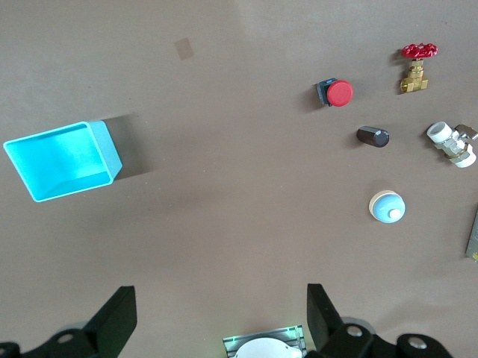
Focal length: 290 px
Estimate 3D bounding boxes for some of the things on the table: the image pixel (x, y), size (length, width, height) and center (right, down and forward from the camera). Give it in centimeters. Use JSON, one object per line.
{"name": "black cylinder", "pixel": [374, 136], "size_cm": [2.9, 2.8, 6.3], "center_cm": [23.0, -7.7, 50.0]}
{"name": "brass valve with red handle", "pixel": [416, 80], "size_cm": [7.2, 5.0, 4.0], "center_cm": [29.2, -18.4, 47.5]}
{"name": "blue plastic bin", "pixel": [79, 156], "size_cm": [15.1, 11.0, 6.7], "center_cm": [-29.1, -3.5, 50.5]}
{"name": "blue and white round object", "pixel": [387, 206], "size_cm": [6.0, 4.7, 4.2], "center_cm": [28.8, 5.3, 56.0]}

